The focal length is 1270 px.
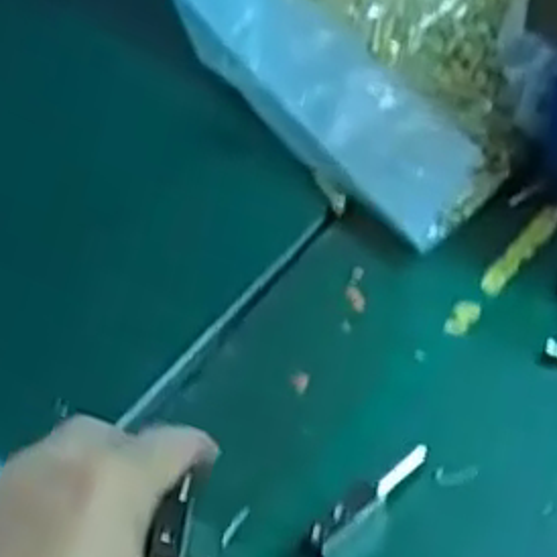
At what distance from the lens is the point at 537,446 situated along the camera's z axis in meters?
0.428

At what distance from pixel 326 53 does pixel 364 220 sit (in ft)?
0.253

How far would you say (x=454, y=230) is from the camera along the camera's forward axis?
1.635 ft

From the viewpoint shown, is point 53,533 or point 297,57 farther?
point 297,57

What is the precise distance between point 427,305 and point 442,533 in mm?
96

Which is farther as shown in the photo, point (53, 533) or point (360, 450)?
point (360, 450)

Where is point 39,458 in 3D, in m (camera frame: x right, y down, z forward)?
(-0.067, 0.051, 0.358)

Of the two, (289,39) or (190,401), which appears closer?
(190,401)

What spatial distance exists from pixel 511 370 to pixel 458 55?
145 millimetres

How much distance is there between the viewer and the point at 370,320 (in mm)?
469

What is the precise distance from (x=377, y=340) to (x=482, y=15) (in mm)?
152

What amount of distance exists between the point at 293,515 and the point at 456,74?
20.5cm

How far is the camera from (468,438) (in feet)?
1.422

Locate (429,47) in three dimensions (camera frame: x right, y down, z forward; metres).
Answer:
(0.063, -0.095, 0.526)

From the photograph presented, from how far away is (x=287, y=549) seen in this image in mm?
409

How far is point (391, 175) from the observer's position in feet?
1.588

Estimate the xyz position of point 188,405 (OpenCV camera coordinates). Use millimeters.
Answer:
(-32, 45, 448)

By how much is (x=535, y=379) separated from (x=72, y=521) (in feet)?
0.625

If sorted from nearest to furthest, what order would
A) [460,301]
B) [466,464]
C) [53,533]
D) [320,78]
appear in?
[53,533], [466,464], [460,301], [320,78]

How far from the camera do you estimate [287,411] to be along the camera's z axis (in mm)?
445

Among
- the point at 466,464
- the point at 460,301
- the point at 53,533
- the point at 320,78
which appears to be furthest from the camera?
the point at 320,78

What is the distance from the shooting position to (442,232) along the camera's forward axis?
19.48 inches

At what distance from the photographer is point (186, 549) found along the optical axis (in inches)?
15.83
